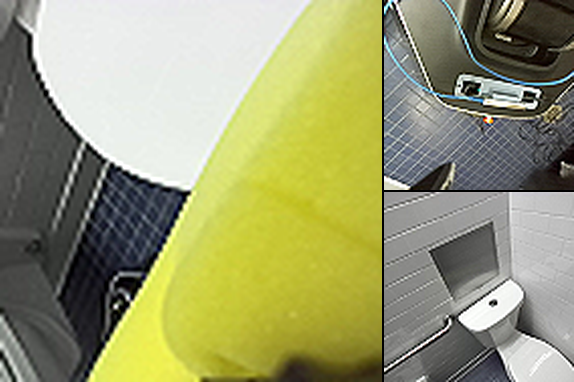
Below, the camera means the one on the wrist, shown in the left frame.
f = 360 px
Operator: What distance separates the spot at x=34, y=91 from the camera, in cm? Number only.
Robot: 83.1
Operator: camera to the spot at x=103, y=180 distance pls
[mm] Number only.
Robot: 1138
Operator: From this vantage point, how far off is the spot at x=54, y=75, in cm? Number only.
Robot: 45.8
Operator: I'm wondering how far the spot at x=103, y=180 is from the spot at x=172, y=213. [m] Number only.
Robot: 0.304
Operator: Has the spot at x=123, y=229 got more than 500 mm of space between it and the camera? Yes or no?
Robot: yes
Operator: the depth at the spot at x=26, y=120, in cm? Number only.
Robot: 85.9
